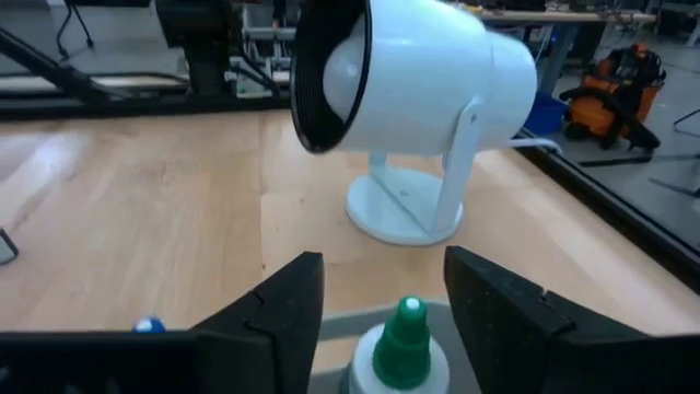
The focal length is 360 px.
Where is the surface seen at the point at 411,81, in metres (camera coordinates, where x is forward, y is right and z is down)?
(0.189, 0.032, -0.063)

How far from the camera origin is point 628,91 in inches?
86.53

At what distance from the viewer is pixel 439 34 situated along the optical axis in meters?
0.20

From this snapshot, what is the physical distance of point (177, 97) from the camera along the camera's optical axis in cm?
47.6

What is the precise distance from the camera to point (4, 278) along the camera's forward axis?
24.2cm

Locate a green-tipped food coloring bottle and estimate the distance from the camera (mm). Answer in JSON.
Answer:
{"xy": [403, 335], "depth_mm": 102}

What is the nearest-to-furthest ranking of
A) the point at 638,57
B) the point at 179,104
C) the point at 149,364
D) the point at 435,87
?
the point at 149,364, the point at 435,87, the point at 179,104, the point at 638,57

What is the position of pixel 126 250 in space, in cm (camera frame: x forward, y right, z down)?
(26.9, -17.3, 3.9)

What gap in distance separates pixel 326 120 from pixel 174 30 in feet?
0.93

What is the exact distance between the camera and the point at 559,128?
2.53 meters

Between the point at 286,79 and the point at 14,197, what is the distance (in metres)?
0.35

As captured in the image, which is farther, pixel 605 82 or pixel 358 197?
pixel 605 82

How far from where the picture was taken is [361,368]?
0.11 meters

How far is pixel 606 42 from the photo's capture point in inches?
131.89

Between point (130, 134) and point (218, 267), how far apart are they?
0.27 metres

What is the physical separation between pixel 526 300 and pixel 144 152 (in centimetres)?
42.3

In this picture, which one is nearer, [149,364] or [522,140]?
[149,364]

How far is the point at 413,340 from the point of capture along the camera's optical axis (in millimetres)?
101
